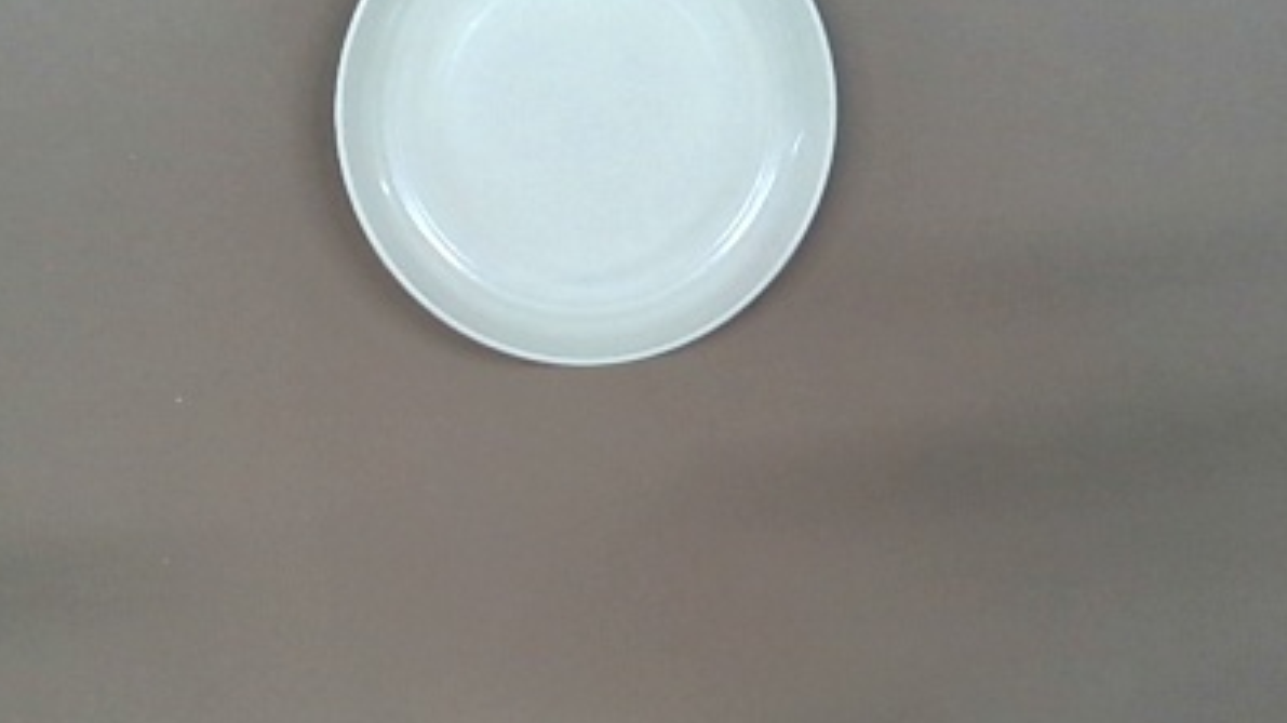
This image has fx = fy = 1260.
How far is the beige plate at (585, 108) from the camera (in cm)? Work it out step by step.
Physical size ≈ 19.9 cm
Edge pixels: (335, 110), (838, 110)
Size in pixels = 838 - 335 = 503 px
Depth = focal length * physical size / size in pixels = 1260 * 19.9 / 503 = 49.8 cm
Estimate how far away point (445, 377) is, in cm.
54.8
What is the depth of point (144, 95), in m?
0.509
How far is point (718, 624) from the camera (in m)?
0.586
